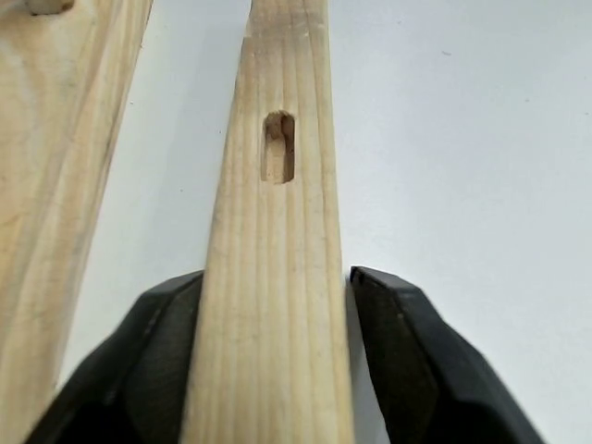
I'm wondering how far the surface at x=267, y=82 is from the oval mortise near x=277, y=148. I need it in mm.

26 mm.

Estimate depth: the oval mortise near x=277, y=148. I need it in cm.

10.4 cm.

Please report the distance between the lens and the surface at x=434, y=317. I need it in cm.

6.5 cm.

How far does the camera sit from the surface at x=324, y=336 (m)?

0.072 m.

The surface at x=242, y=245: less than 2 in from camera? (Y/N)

N.

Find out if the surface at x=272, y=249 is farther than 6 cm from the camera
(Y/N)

Y.

